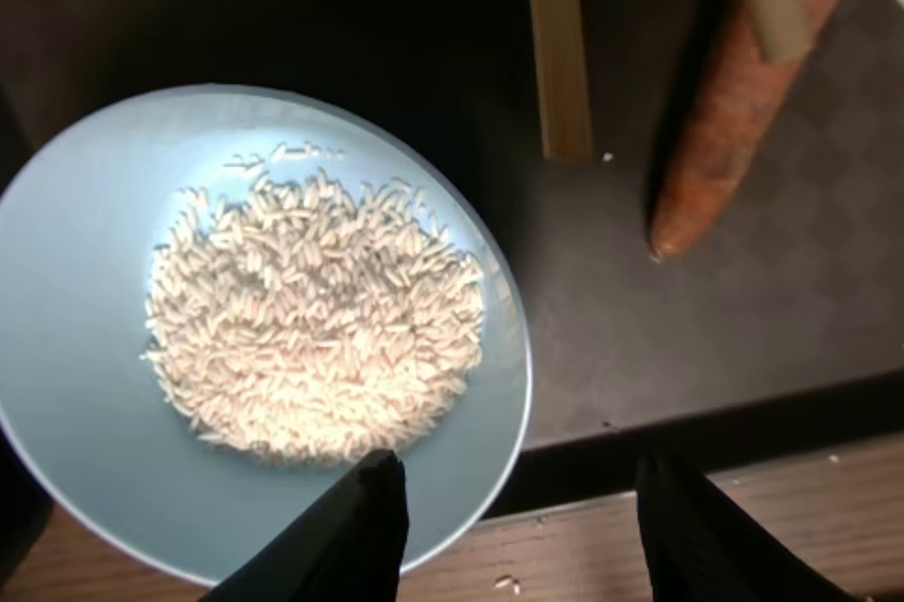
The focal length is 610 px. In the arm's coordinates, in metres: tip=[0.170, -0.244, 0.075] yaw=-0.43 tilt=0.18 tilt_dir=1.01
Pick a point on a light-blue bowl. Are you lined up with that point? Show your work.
Light-blue bowl: at (179, 499)
Going straight down, the gripper lands at: (506, 372)
Error right in the image ≈ -0.084 m
Error up in the image ≈ -0.043 m
Image right, in the arm's axes = (cos(yaw), sin(yaw)) = (cos(-0.43), sin(-0.43)) = (0.909, -0.417)
Image up, in the arm's axes = (-sin(yaw), cos(yaw)) = (0.417, 0.909)
Move = error right · image right + error up · image up = -0.084 · (0.909, -0.417) + (-0.043) · (0.417, 0.909) = (-0.094, -0.004) m
New position = tip + move = (0.170, -0.244) + (-0.094, -0.004) = (0.076, -0.248) m
Distance to move = √((-0.094)² + (-0.004)²) = 0.094 m
Lined up (within 0.02 m)? 0.094 ≥ 0.02, so no
